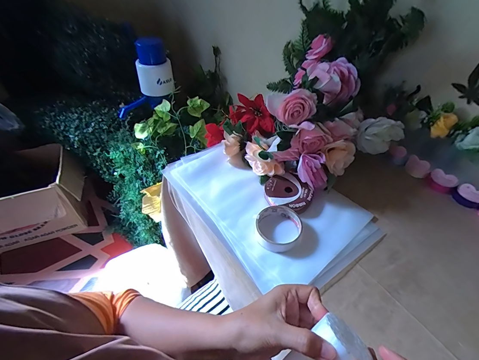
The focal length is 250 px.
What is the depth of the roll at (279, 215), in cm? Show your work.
Edge pixels: (255, 228), (303, 228)
True size ≈ 8.5 cm
Size in pixels = 303 − 255 = 48 px
Distance from the camera = focal length × true size ÷ size in pixels = 250 × 8.5 ÷ 48 = 44.3 cm
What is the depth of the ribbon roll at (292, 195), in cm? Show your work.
Edge pixels: (264, 184), (312, 198)
True size ≈ 9.9 cm
Size in pixels = √((312 − 264)² + (198 − 184)²) = 50 px
Distance from the camera = focal length × true size ÷ size in pixels = 250 × 9.9 ÷ 50 = 49.5 cm
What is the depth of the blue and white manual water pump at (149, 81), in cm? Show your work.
Edge pixels: (142, 37), (124, 118)
True size ≈ 27.1 cm
Size in pixels = √((142 − 124)² + (118 − 37)²) = 83 px
Distance from the camera = focal length × true size ÷ size in pixels = 250 × 27.1 ÷ 83 = 81.6 cm
